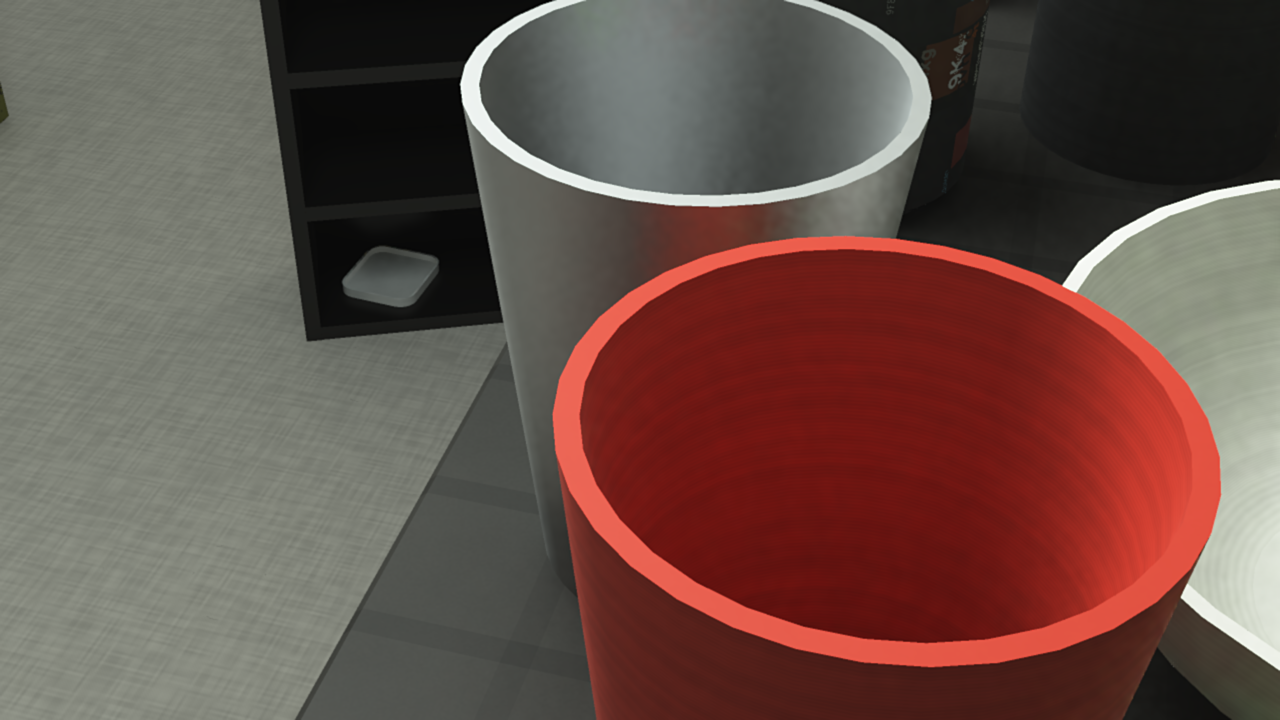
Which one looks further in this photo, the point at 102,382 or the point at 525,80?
the point at 102,382

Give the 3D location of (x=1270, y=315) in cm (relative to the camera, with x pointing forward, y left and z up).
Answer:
(34.7, -13.6, 1.0)

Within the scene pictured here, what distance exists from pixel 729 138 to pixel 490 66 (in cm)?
5.6

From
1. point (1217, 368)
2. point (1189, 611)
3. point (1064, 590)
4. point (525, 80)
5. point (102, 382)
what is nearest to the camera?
point (1064, 590)

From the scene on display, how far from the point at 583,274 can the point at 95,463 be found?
4.942ft

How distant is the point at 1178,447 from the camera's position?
0.603ft

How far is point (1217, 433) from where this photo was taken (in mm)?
339

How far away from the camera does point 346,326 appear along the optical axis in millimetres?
1818

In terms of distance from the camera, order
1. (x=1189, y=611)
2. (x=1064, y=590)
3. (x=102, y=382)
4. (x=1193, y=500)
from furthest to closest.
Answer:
(x=102, y=382), (x=1189, y=611), (x=1064, y=590), (x=1193, y=500)

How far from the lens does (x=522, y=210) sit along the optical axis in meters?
0.25

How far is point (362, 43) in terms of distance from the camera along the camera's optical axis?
1.67 meters

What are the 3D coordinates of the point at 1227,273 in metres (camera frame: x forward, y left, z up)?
(0.343, -0.125, 0.018)

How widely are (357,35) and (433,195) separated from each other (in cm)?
18.5

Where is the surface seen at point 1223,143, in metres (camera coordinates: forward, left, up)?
(0.437, -0.158, 0.059)

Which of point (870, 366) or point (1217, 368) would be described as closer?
point (870, 366)

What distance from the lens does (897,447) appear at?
22.6 centimetres

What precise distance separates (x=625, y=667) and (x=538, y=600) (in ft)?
0.46

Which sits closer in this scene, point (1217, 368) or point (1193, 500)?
point (1193, 500)

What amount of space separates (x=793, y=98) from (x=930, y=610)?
10.8cm

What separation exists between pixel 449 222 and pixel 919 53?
5.189ft

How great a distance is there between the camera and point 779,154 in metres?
0.31

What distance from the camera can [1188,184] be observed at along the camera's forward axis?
0.44 metres

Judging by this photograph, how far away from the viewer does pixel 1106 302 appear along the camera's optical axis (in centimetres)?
32.3
